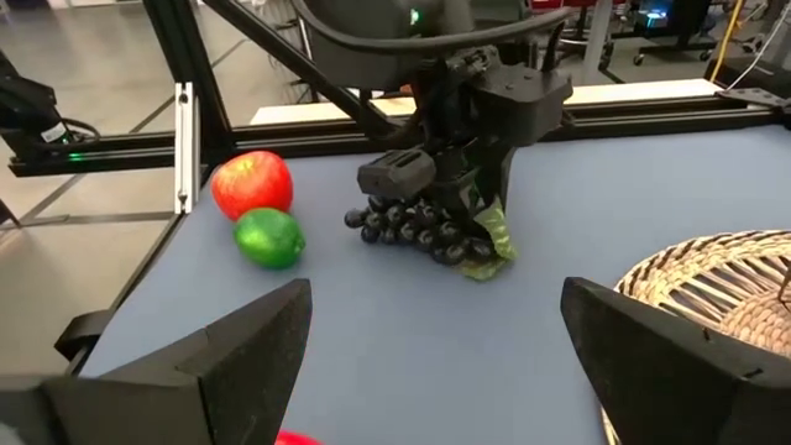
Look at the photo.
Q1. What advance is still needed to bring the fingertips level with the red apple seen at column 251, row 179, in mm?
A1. 258

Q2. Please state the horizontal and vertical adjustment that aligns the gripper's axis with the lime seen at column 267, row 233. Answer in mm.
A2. left by 117 and down by 67

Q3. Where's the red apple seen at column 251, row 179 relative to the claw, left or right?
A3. left

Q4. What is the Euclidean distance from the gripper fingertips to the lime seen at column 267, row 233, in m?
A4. 0.248

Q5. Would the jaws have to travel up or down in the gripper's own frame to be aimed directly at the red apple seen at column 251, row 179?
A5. down

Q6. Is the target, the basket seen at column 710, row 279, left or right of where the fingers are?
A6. right

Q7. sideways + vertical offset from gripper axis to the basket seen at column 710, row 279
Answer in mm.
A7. right by 230 and down by 92

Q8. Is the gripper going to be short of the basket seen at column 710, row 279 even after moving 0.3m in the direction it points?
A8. No

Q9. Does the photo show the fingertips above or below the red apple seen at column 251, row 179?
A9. Below

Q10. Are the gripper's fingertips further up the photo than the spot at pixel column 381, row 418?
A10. Yes

